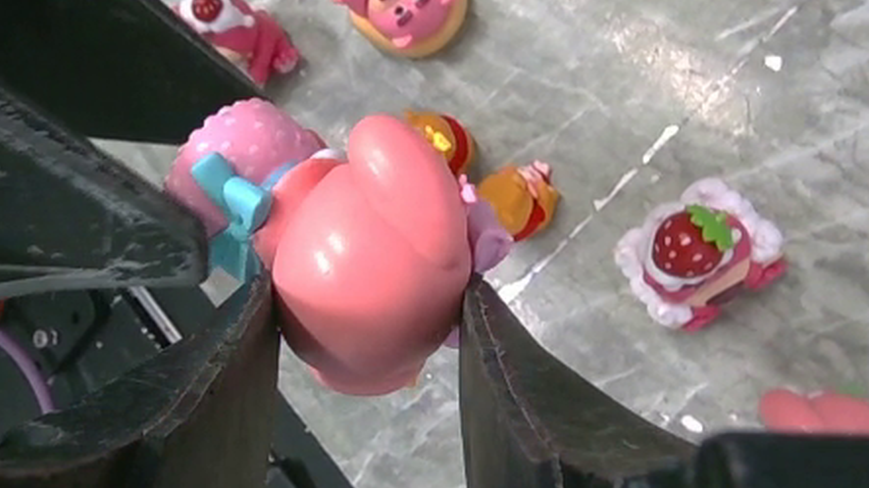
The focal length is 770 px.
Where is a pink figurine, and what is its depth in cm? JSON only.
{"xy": [705, 245], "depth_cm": 23.6}
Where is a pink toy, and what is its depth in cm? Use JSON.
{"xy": [822, 412], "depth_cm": 24.0}
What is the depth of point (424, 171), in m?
0.128
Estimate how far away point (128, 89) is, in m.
0.172
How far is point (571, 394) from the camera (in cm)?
8.9
